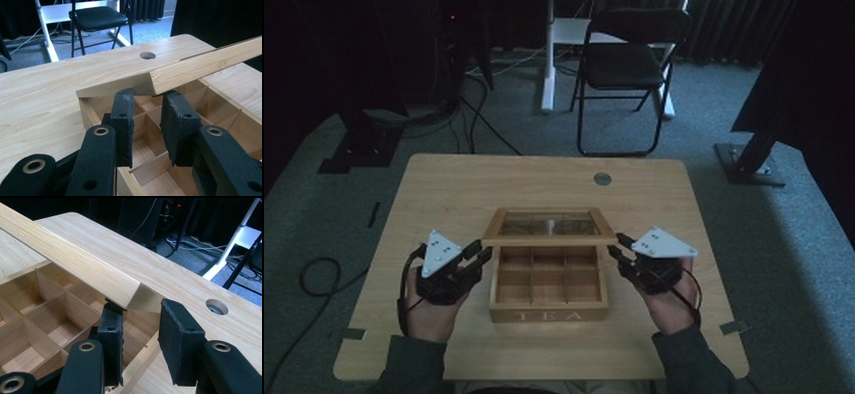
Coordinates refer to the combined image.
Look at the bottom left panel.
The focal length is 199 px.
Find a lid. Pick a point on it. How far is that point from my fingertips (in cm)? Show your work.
Where the fingertips would meet: pixel (137, 322), depth: about 11.2 cm
Lid: pixel (66, 253), depth: about 9.2 cm
Ahead = object depth - fingertip depth = 9.2 - 11.2 = -2.0 cm
Right of the fingertips: about -3.5 cm
Down from the fingertips: about -3.4 cm
Total distance = sqrt(ahead^2 + right^2 + down^2) = sqrt((-2.0)^2 + (-3.5)^2 + (-3.4)^2) = 5.3 cm
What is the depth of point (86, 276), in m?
0.089
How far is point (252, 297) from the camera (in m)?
1.522
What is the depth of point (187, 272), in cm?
51.2
